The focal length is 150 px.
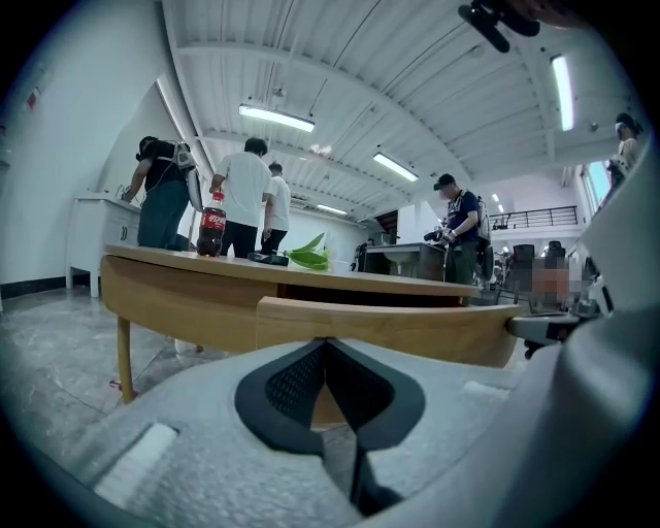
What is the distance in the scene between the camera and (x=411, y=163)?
2857 mm

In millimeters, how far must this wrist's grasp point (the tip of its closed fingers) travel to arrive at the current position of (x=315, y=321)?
20

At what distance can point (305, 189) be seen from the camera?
4.846 m

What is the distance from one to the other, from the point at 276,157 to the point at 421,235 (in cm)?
425.5

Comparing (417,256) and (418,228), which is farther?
(418,228)

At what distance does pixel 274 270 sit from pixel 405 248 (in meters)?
1.465

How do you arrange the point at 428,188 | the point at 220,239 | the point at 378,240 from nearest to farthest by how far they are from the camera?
the point at 220,239 < the point at 428,188 < the point at 378,240

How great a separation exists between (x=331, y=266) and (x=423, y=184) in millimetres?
4647

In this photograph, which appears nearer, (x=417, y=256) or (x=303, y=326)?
(x=303, y=326)

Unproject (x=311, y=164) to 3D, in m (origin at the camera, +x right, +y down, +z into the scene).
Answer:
(-0.371, -2.478, 3.531)

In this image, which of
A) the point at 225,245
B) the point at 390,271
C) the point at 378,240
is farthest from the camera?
the point at 378,240

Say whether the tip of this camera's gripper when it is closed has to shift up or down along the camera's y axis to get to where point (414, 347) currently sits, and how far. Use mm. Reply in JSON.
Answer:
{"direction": "down", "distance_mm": 24}

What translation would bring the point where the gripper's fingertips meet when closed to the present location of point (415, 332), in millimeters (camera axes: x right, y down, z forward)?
(70, 8, 10)

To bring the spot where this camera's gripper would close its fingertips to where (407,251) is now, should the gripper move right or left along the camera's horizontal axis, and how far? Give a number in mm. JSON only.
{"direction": "right", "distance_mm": 749}

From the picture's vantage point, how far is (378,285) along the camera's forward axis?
0.189 m

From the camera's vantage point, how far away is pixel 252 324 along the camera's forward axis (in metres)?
0.194

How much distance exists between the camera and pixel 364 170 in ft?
11.567

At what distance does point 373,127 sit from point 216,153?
368.8 centimetres

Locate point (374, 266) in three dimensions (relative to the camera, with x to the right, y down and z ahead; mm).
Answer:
(624, 48, 1971)

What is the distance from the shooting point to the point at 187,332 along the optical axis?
0.178 metres

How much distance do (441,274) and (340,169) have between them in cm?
319.8

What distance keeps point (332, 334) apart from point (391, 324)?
0.159 feet

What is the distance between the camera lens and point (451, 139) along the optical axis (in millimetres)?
1888

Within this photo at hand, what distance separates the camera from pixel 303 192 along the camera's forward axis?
484.8 cm

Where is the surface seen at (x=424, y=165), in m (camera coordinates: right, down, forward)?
(2.176, -2.177, 2.812)

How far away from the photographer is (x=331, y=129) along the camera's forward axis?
7.636 feet

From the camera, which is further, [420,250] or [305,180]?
[305,180]
